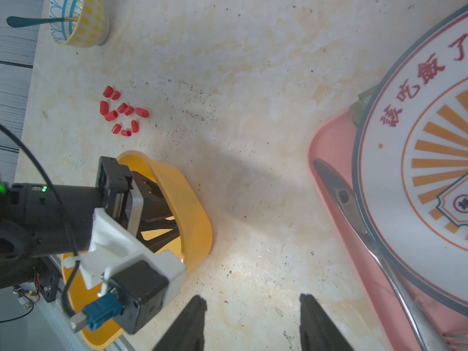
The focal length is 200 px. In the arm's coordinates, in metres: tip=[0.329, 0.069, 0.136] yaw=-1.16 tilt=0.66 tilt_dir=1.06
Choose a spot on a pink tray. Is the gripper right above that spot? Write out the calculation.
Pink tray: at (330, 148)
Where the gripper would land: (305, 243)
Offset right in the picture: about 0.027 m
Offset up in the picture: about 0.091 m
Picture right, in the arm's axes = (cos(yaw), sin(yaw)) = (cos(-1.16), sin(-1.16)) = (0.399, -0.917)
Picture up, in the arm's axes = (-sin(yaw), cos(yaw)) = (0.917, 0.399)
Move = offset right * picture right + offset up * picture up = 0.027 * (0.399, -0.917) + 0.091 * (0.917, 0.399) = (0.094, 0.012) m
Goal = tip + move = (0.329, 0.069) + (0.094, 0.012) = (0.423, 0.081) m
Distance to move = sqrt(0.094^2 + 0.012^2) = 0.095 m
Lined up (within 0.02 m)? 0.095 >= 0.02, so no
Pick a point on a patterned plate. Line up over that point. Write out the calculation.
Patterned plate: at (445, 153)
Where the gripper would land: (305, 243)
Offset right in the picture: about 0.109 m
Offset up in the picture: about 0.078 m
Picture right, in the arm's axes = (cos(yaw), sin(yaw)) = (cos(-1.16), sin(-1.16)) = (0.399, -0.917)
Picture up, in the arm's axes = (-sin(yaw), cos(yaw)) = (0.917, 0.399)
Move = offset right * picture right + offset up * picture up = 0.109 * (0.399, -0.917) + 0.078 * (0.917, 0.399) = (0.115, -0.069) m
Goal = tip + move = (0.329, 0.069) + (0.115, -0.069) = (0.444, 0.000) m
Distance to move = sqrt(0.115^2 + (-0.069)^2) = 0.134 m
Lined up to begin with (within 0.02 m)? 0.134 >= 0.02, so no
